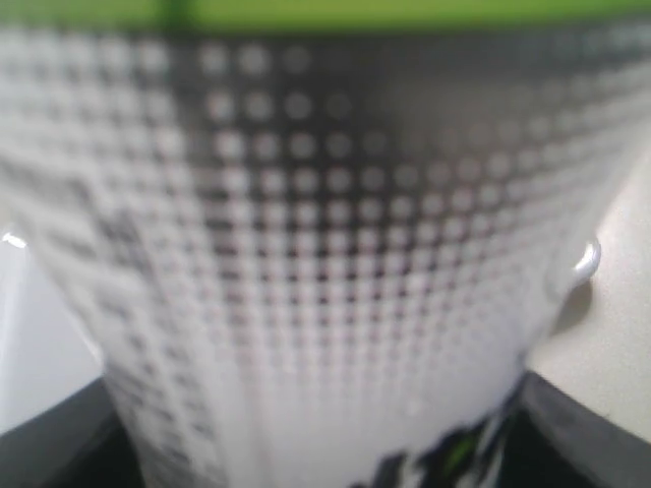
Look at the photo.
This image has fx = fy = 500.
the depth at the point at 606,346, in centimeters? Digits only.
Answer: 17.0
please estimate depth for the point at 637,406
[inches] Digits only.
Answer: 5.9
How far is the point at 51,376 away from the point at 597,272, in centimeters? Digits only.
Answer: 21.1
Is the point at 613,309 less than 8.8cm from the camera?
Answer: No.
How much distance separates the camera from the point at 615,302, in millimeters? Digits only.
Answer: 185
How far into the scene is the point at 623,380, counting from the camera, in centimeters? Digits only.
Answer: 15.8
